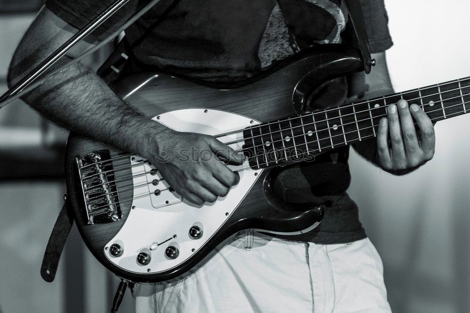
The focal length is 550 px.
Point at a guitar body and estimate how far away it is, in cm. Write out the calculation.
Position in the image: (157, 204)
Edges: (89, 247), (355, 49)
Size in pixels = √((355 - 89)² + (247 - 49)²) = 332 px
Real size ≈ 49.6 cm
Depth = focal length × real size / size in pixels = 550 × 49.6 / 332 = 82.2 cm
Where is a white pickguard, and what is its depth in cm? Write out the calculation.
Position in the image: (178, 212)
Edges: (134, 271), (234, 114)
Size in pixels = √((234 - 134)² + (271 - 114)²) = 186 px
Real size ≈ 27.9 cm
Depth = focal length × real size / size in pixels = 550 × 27.9 / 186 = 82.5 cm
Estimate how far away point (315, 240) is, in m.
0.861
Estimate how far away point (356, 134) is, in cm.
81.1
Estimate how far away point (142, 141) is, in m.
0.803
